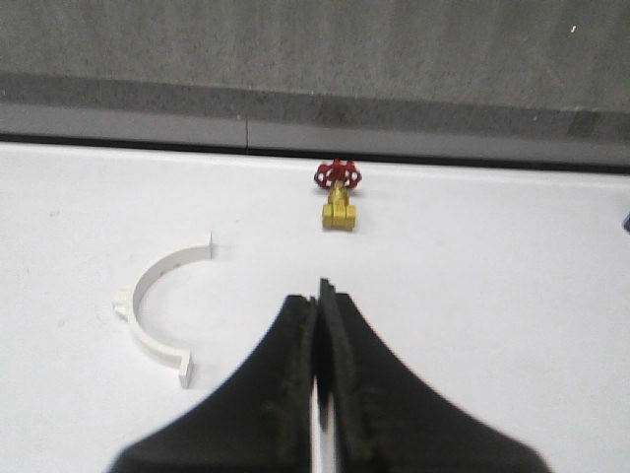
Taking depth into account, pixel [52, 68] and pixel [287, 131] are 25.9 centimetres apart.
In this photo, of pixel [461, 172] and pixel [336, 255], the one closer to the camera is pixel [336, 255].
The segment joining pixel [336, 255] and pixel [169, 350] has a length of 17.9 centimetres.
